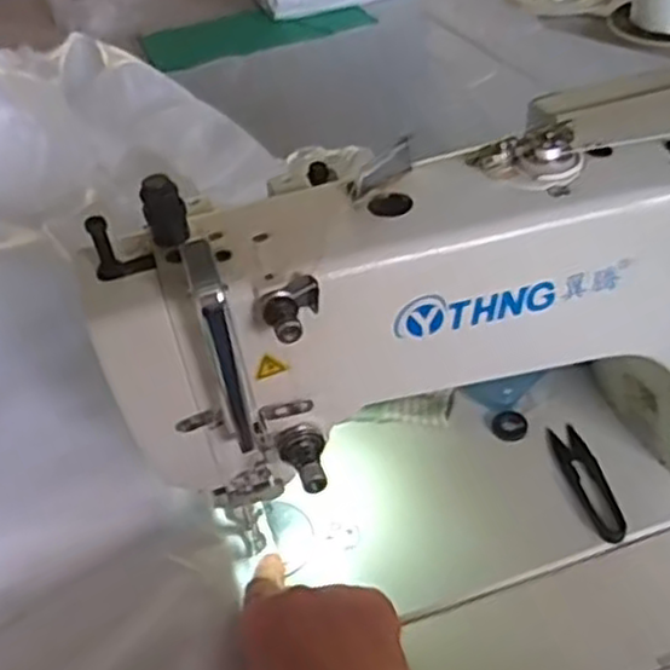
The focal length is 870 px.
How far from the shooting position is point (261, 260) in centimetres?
40.3

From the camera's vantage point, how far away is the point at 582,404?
0.622m

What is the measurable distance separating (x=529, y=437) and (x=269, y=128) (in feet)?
7.637

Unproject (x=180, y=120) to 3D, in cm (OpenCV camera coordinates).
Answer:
(-24.1, -33.7, 138.7)

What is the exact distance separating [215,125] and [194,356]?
3.709 ft

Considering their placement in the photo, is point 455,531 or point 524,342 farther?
point 455,531

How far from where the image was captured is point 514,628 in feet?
1.633

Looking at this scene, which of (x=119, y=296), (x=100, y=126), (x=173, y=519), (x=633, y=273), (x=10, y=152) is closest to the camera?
(x=119, y=296)

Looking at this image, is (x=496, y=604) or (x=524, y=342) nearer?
(x=524, y=342)

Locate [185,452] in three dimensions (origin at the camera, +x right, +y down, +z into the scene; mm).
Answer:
(-75, 59, 440)

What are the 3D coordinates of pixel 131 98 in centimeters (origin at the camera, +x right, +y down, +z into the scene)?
(-30.7, -35.8, 134.2)

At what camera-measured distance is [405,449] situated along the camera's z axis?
1.967 ft

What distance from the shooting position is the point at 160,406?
416 mm

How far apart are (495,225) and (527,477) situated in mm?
227

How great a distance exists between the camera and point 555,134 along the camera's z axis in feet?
1.420

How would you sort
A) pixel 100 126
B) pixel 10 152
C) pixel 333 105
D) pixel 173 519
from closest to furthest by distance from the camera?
pixel 173 519, pixel 10 152, pixel 100 126, pixel 333 105

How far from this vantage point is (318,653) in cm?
43.0

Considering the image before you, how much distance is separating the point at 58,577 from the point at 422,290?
11.87 inches

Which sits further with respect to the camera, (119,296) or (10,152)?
(10,152)

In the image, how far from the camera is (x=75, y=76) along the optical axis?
1.323 meters

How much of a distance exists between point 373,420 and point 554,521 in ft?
0.488

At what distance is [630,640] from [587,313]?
194mm

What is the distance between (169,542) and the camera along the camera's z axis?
0.561 meters
